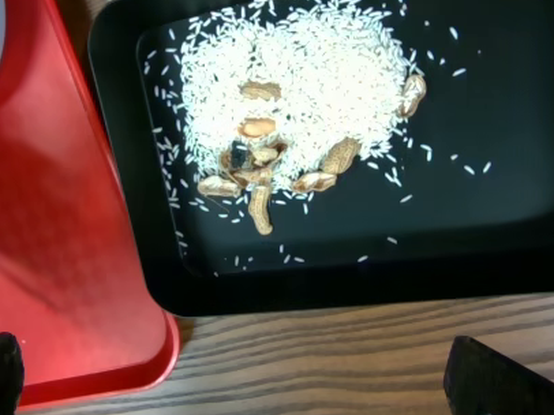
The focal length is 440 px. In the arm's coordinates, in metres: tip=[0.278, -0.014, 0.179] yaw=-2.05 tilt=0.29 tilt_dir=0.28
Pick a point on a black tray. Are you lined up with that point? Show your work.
Black tray: at (547, 224)
Spot straight below the gripper: (295, 187)
Offset right in the image ~ 0.141 m
Offset up in the image ~ -0.015 m
Image right, in the arm's axes = (cos(yaw), sin(yaw)) = (cos(-2.05), sin(-2.05)) = (-0.461, -0.887)
Image up, in the arm's axes = (-sin(yaw), cos(yaw)) = (0.887, -0.461)
Move = offset right * image right + offset up * image up = 0.141 * (-0.461, -0.887) + (-0.015) * (0.887, -0.461) = (-0.078, -0.118) m
Target = tip + move = (0.278, -0.014) + (-0.078, -0.118) = (0.200, -0.132) m
Length of the move = sqrt((-0.078)**2 + (-0.118)**2) = 0.141 m
Lined up (within 0.02 m)? 0.141 >= 0.02, so no
